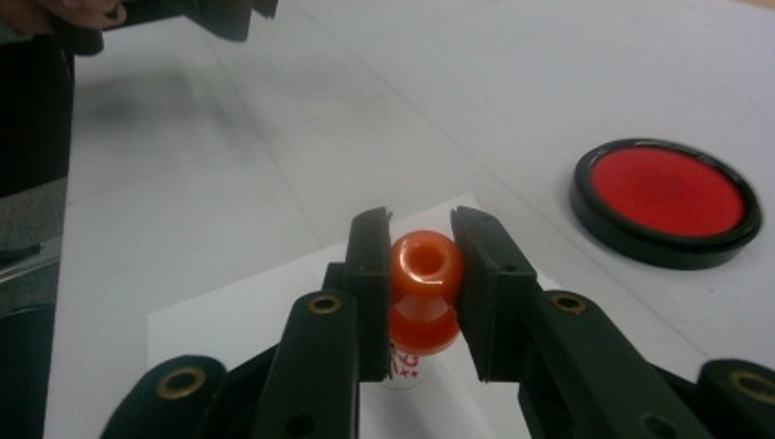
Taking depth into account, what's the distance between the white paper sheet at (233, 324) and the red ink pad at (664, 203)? Looks like 17.8 cm.
